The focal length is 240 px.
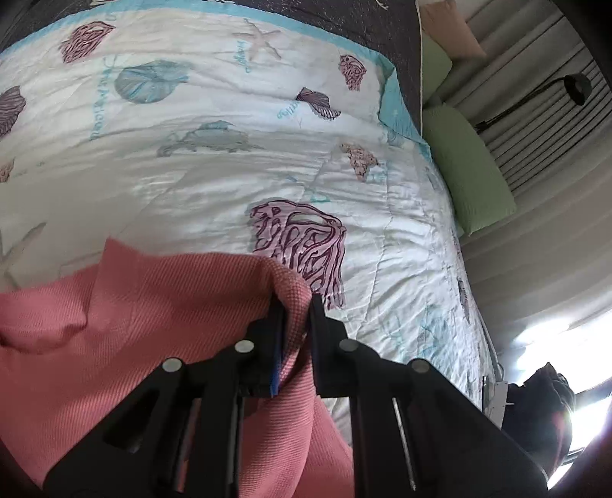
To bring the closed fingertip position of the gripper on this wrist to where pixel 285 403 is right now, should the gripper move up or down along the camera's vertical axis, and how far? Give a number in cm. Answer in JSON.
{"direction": "down", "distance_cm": 4.2}

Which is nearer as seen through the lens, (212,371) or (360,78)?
(212,371)

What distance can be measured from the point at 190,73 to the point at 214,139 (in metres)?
0.124

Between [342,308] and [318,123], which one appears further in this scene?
[318,123]

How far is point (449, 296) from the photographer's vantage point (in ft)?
1.021

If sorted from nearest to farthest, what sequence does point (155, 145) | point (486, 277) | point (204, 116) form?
1. point (155, 145)
2. point (204, 116)
3. point (486, 277)

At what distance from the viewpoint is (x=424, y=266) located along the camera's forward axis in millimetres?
271

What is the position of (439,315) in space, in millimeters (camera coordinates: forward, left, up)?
(252, -187, -95)

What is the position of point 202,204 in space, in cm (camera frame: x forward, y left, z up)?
(16.7, 7.1, 2.9)

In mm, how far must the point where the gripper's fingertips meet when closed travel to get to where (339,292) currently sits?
62

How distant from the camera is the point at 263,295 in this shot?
121 millimetres

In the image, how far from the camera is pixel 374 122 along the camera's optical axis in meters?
0.498

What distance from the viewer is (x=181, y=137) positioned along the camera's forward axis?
0.240m

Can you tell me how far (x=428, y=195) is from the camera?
1.423 ft

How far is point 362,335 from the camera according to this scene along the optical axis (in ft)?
0.576

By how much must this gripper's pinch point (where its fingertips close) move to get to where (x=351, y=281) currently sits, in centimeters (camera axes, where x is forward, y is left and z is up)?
(6.1, -4.7, 0.2)

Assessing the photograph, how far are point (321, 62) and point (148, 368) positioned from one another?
544 mm

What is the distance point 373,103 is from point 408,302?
0.498 m

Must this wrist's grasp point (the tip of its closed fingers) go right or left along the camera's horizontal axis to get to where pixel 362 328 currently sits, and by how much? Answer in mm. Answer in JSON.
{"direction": "right", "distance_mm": 54}

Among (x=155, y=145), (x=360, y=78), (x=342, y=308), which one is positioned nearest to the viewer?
(x=342, y=308)

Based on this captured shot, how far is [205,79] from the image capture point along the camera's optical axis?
0.256m

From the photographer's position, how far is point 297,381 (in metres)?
0.099

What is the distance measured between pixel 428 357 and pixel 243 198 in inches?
9.85

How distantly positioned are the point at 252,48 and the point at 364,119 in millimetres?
292

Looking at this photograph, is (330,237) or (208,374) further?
(330,237)

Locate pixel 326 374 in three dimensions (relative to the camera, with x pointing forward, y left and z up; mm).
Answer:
(67, -10, -43)

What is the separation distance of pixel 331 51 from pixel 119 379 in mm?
605
